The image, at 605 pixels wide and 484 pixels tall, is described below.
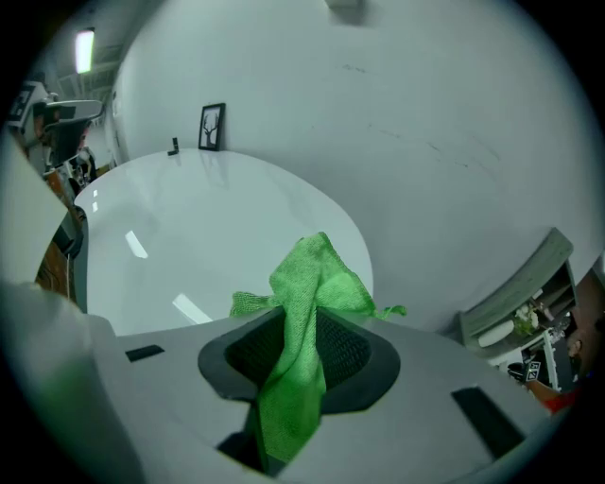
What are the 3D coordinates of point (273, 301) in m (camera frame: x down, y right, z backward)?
(0.051, -0.024, -0.115)

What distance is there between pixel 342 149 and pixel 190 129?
78.7 cm

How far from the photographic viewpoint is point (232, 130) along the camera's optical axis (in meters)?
0.449

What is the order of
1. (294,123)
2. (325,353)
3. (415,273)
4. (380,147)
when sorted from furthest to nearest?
(415,273)
(294,123)
(380,147)
(325,353)

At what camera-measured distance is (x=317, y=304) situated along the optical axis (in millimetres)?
111

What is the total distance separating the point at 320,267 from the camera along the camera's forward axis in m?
0.121

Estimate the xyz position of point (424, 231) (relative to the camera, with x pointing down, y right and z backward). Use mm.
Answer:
(-31, 386, -365)

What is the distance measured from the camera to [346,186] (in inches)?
16.01

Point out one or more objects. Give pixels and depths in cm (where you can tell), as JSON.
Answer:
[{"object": "green cloth", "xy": [305, 321], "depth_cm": 10.4}, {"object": "tabletop", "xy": [208, 236]}]

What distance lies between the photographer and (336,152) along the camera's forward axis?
364 millimetres

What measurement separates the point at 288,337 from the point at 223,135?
715 mm

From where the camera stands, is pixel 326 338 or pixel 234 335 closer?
pixel 234 335

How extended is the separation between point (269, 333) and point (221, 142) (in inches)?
28.06

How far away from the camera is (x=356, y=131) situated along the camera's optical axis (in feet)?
1.017

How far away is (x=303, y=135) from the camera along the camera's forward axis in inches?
14.60

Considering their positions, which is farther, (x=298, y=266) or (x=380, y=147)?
(x=380, y=147)

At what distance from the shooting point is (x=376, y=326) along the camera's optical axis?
0.071 meters

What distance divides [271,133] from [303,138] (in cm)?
11.9
